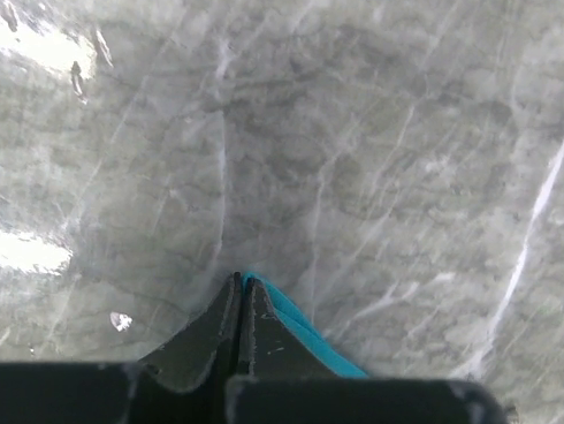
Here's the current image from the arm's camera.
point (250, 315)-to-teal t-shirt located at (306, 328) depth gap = 5cm
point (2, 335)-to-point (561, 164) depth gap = 4cm
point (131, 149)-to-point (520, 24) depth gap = 2cm
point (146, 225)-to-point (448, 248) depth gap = 3cm
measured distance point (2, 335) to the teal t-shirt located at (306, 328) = 10cm
